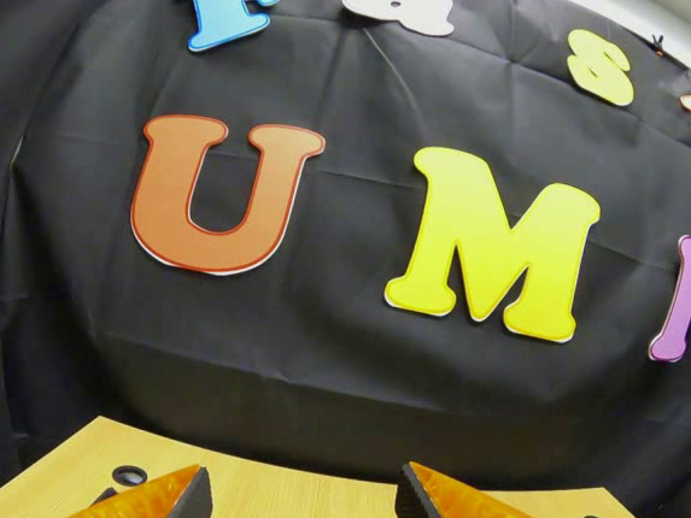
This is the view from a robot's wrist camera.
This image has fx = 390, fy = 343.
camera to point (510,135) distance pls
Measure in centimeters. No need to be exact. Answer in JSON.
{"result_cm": 60}
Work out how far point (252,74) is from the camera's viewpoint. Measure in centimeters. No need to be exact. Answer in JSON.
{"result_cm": 61}
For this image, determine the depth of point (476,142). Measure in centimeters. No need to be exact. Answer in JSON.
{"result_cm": 60}
